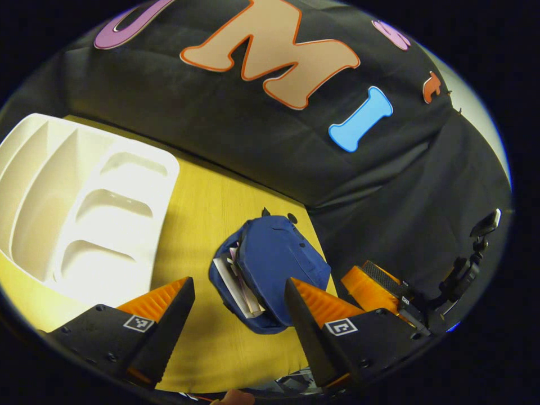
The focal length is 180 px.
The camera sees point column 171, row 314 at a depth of 0.077 m.
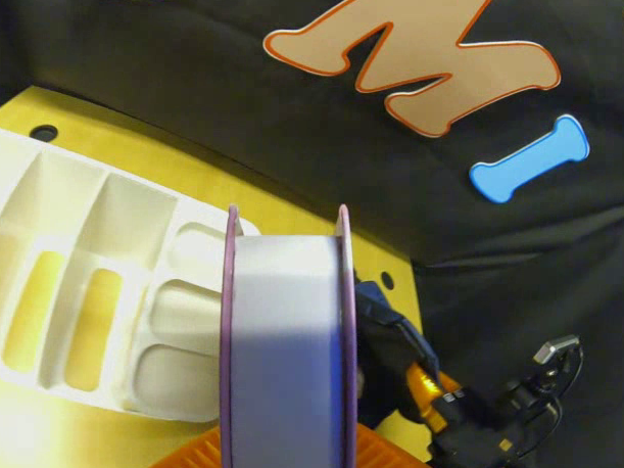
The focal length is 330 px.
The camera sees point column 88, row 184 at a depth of 0.283 m.
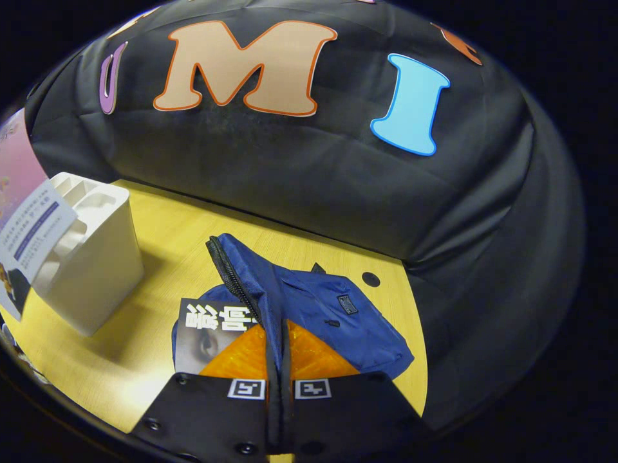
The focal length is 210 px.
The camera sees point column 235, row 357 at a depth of 0.088 m.
